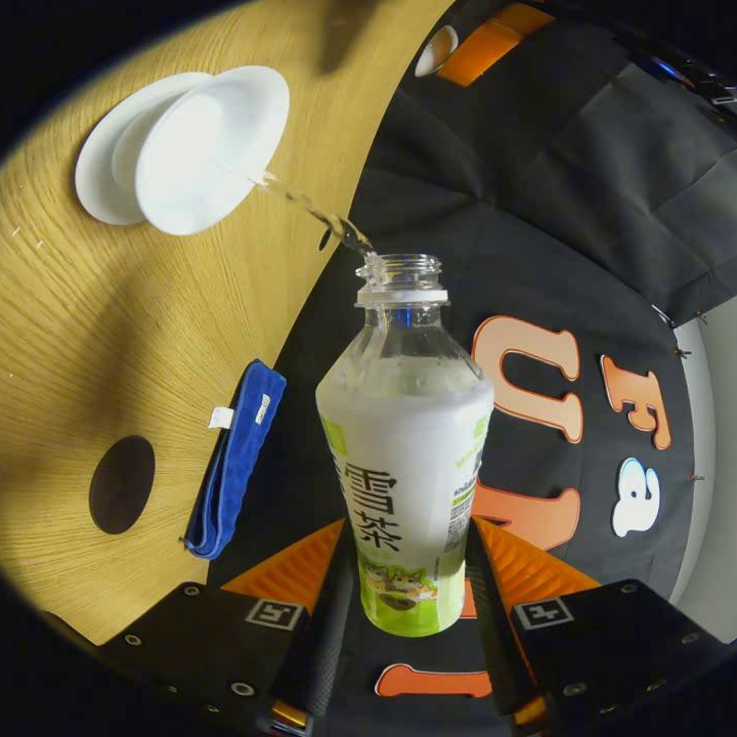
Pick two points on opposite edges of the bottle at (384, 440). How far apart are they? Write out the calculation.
Real size ~ 4.5 cm
Opposite edges: (325, 432), (481, 455)
Apparent size = sqrt((481 - 325)**2 + (455 - 432)**2) = 158 px
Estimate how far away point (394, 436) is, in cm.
7.9
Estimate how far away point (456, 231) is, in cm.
68.5
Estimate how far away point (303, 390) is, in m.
0.543
